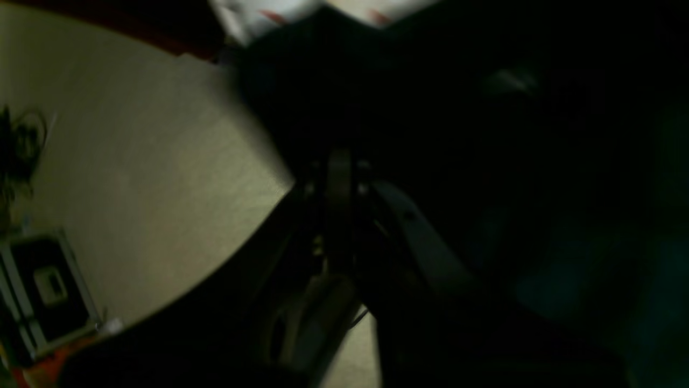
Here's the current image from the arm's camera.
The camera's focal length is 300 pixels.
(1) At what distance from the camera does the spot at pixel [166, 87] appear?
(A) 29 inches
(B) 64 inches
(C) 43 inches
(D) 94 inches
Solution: (C)
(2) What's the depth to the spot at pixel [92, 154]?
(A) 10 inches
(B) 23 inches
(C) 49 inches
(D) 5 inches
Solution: (C)
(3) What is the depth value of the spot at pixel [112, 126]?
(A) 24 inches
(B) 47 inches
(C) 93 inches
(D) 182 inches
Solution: (B)
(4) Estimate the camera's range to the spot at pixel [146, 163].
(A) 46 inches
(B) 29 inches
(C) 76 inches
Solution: (A)
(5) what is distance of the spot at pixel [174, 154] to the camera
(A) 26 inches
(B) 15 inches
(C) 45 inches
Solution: (C)
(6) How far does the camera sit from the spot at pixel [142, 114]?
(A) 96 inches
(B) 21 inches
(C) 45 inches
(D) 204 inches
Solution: (C)
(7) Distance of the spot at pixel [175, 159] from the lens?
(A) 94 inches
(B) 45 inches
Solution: (B)
